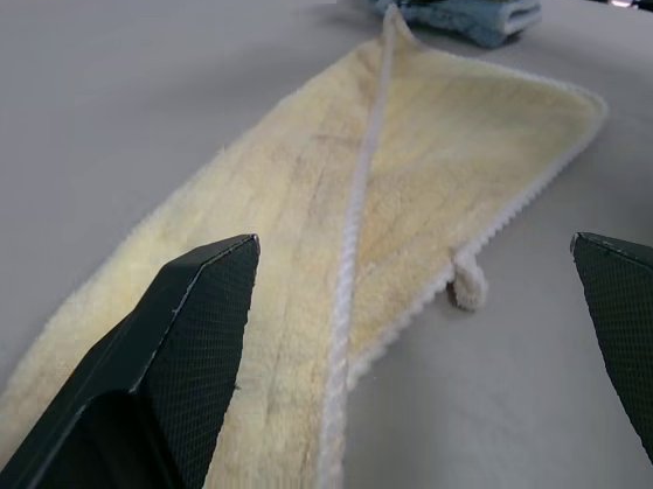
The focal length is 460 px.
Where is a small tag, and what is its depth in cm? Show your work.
Location: (467, 283)
Opposite edges: (453, 278), (486, 280)
Size in the image = √((486 - 453)² + (280 - 278)²) = 33 px
Actual size ≈ 1.3 cm
Distance from the camera = focal length × actual size / size in the image = 460 × 1.3 / 33 = 18.1 cm
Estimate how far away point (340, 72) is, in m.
0.334
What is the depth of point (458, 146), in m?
0.269
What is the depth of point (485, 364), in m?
0.159
